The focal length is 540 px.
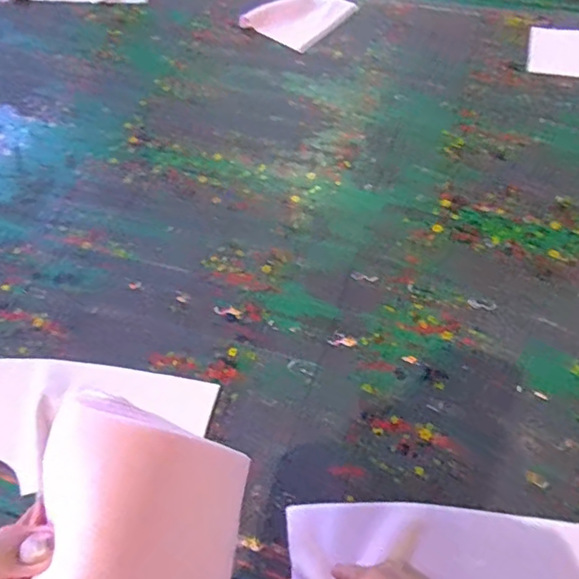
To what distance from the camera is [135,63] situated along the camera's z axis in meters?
0.970

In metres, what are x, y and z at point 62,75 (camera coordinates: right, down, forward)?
(-0.400, -0.377, 0.964)

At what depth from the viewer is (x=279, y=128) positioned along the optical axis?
868 millimetres

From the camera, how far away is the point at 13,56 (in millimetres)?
979

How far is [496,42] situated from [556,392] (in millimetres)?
632

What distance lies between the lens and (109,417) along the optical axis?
0.269 m

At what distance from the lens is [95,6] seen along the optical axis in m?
1.064

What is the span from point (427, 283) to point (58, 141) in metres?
0.617

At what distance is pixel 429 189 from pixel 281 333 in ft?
1.013

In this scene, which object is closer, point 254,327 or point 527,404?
point 527,404

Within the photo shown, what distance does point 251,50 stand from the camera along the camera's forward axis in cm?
97.6

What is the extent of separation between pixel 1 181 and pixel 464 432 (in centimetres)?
75.8

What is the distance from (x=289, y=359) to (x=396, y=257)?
0.205 m

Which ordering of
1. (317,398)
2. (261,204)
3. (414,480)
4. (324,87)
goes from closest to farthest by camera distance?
(414,480) → (317,398) → (261,204) → (324,87)

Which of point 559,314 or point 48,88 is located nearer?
point 559,314

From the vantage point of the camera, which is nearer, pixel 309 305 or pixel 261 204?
pixel 309 305

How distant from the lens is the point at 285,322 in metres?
0.693

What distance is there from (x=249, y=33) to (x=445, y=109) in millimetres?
395

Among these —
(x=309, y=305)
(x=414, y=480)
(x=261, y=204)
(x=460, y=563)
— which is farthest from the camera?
(x=261, y=204)

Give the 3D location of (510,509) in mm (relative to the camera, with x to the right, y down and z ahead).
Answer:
(230, 230, 557)

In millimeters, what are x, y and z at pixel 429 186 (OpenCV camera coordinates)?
(204, -149, 788)

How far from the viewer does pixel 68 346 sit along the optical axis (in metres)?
0.692

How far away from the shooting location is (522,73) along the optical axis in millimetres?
897
